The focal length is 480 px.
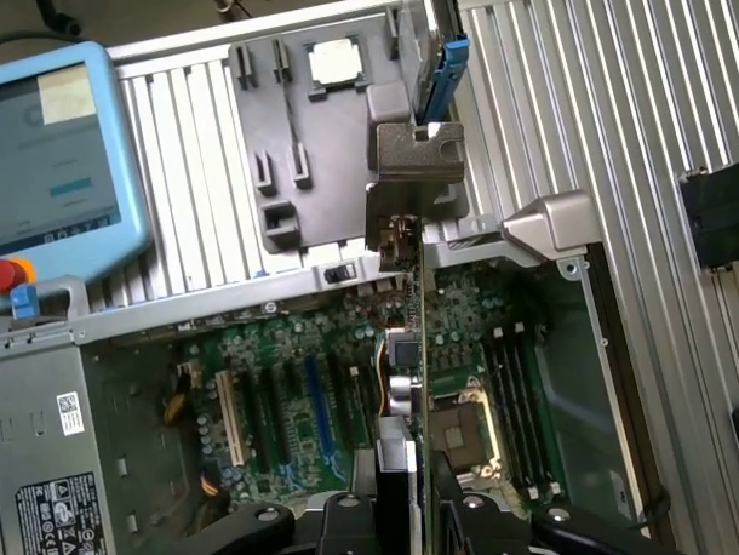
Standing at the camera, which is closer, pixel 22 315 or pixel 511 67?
pixel 22 315

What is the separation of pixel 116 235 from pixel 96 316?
0.161m

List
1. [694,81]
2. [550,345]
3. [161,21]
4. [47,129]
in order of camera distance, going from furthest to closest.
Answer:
[161,21] > [694,81] > [47,129] > [550,345]

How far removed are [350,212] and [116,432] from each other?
0.276 meters

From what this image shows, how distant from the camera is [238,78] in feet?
1.519

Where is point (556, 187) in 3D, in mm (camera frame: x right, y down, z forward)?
(189, -91, 484)

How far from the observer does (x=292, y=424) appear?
17.26 inches

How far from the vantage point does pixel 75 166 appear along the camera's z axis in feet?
1.451

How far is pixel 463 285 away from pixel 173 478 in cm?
30.2

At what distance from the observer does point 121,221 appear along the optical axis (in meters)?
0.431

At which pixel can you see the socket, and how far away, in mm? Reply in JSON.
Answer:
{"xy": [463, 425], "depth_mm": 437}

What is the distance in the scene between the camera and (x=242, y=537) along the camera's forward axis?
0.279 ft

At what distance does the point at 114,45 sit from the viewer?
53.97 inches

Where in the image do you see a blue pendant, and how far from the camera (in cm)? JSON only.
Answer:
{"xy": [46, 172], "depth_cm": 44.3}

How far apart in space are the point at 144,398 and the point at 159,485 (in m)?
0.068

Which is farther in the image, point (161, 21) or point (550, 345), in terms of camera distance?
point (161, 21)

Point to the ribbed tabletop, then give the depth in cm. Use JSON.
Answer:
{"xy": [584, 113], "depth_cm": 49.2}

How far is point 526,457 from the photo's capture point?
435mm

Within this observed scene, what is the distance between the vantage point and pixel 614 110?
0.493 meters

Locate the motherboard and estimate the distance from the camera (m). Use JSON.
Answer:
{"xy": [281, 379], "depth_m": 0.442}

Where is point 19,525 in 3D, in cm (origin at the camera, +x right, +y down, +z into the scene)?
(-21.6, 15.3, 28.7)
